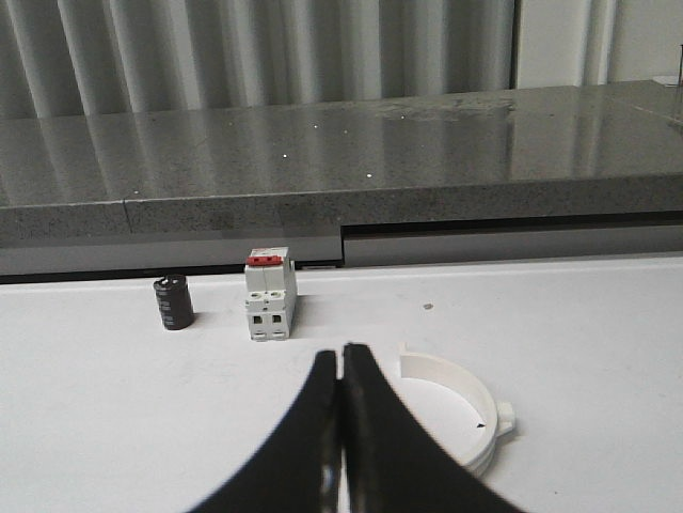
From where the picture was taken, the point at (681,129) is about 69.5 centimetres away.
The range from the camera to the point at (147,308) is 54.6 centimetres.
The distance from the point at (671,234) to the point at (64,496) is 60.7 centimetres.
